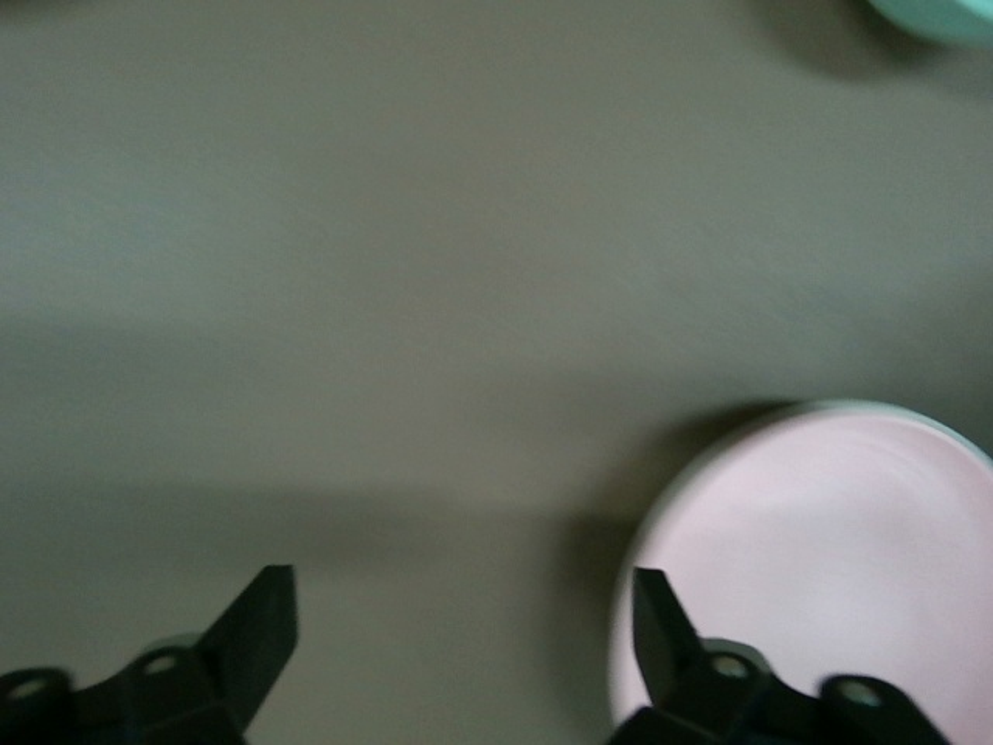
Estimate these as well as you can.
Q: how far till the fingertips are even with the pink plate @ 826,542
A: 9.8 centimetres
Q: By how much, and which way, is the pink plate @ 826,542 off to the side of the gripper?
A: Right by 15.4 centimetres
